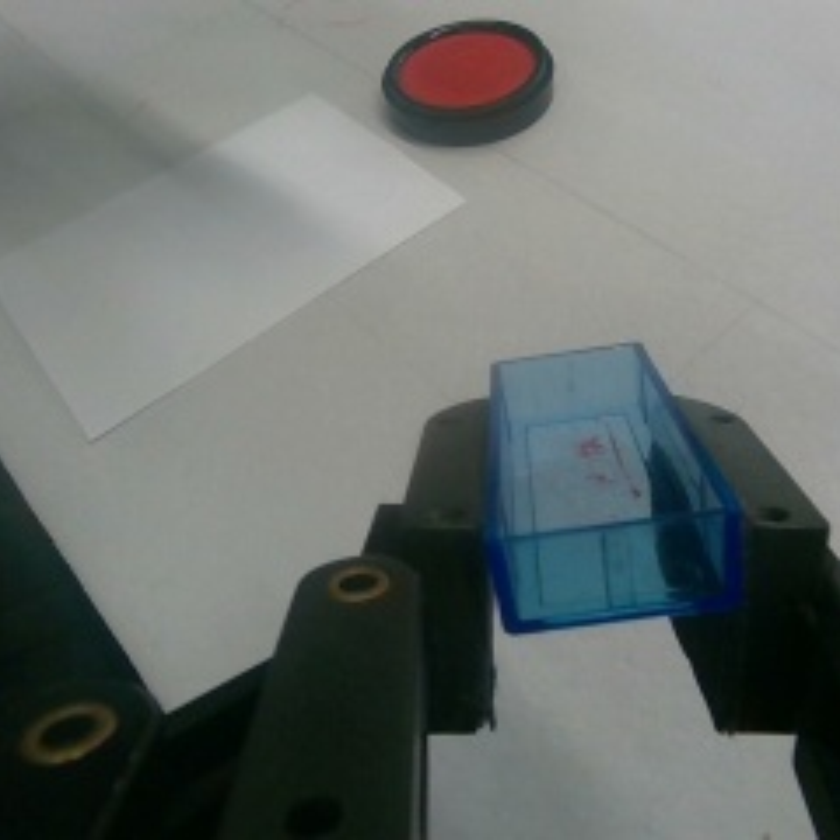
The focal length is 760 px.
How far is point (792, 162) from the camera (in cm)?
27.5
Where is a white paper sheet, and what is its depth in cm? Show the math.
Position in the image: (159, 281)
Edges: (36, 356), (375, 140)
Size in the image = √((375 − 36)² + (356 − 140)²) = 402 px
Real size ≈ 14.6 cm
Depth = focal length × real size / size in the image = 760 × 14.6 / 402 = 27.6 cm
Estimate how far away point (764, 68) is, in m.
0.310
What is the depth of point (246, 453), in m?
0.222
